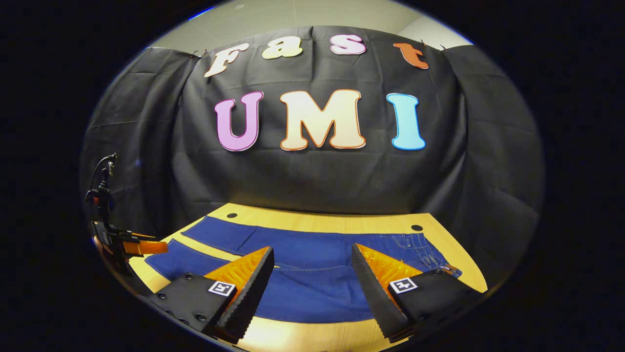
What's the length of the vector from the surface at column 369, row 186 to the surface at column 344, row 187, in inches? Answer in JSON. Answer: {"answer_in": 4.5}
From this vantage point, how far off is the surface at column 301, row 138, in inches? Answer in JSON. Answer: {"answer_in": 25.3}
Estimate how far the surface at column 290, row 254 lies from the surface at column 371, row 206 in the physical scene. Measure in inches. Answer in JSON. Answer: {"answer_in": 18.1}
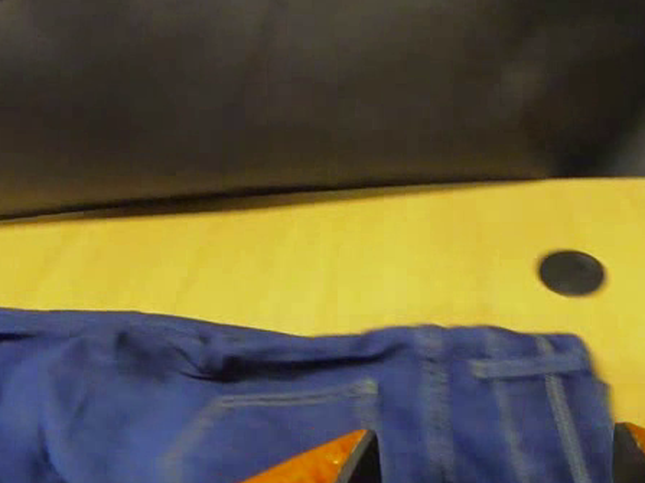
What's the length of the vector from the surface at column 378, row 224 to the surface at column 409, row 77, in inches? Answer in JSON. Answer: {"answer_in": 6.0}
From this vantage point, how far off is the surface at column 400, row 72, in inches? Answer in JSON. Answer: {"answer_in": 15.7}
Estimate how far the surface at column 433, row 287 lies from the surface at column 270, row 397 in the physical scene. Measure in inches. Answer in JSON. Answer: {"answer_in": 6.3}
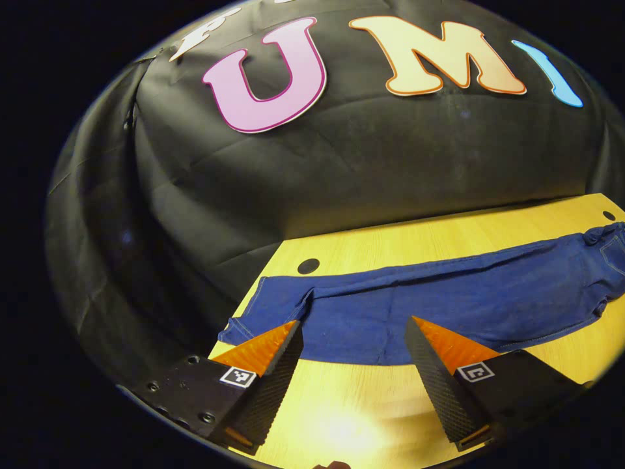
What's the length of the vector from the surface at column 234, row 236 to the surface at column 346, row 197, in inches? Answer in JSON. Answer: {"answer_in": 14.2}
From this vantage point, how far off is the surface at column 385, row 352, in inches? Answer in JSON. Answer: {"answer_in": 7.9}
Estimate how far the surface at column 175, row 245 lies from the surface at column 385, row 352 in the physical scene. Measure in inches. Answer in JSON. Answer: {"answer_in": 30.6}
